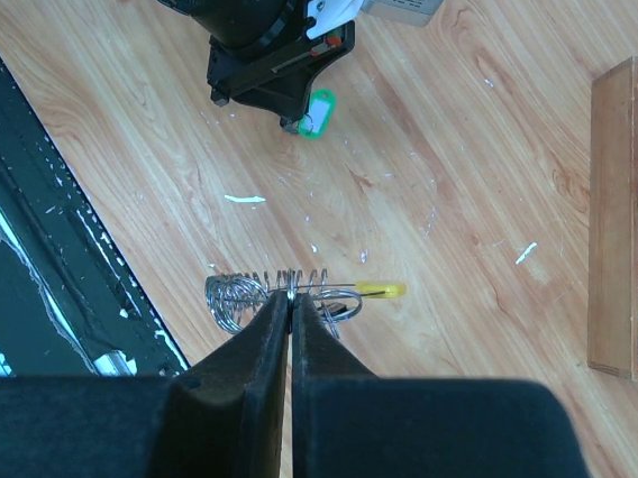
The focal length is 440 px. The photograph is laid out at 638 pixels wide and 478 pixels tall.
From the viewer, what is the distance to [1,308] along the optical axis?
34.1 cm

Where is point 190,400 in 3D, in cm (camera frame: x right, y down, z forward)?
(-1.2, 1.5, 4.0)

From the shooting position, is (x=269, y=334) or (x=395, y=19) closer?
(x=269, y=334)

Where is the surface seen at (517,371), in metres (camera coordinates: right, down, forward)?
(0.171, 0.115, 0.377)

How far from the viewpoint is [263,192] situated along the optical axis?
37.1 centimetres

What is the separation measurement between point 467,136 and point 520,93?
6.6cm

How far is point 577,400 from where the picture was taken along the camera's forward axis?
0.38 m

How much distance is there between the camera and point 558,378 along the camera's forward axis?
38.0 cm

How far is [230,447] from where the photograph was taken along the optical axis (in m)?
0.05

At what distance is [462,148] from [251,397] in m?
0.37

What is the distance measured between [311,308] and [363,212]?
25.8cm

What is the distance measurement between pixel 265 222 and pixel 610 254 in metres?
0.29

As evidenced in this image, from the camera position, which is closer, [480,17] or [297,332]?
[297,332]

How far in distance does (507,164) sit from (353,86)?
0.15m

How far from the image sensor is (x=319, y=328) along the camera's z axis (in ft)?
0.36

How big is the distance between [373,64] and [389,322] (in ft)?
0.74

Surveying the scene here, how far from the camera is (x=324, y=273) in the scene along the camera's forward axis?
36.6 cm

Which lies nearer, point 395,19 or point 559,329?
point 395,19

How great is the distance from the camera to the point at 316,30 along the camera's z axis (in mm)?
243

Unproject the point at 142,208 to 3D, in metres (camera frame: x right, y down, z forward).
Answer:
(-0.147, -0.026, 0.360)

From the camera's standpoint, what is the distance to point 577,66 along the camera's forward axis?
40.7 centimetres

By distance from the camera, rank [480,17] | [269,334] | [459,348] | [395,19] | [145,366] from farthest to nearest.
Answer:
[480,17] → [459,348] → [145,366] → [395,19] → [269,334]

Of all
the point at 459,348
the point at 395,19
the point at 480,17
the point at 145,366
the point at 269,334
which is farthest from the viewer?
the point at 480,17
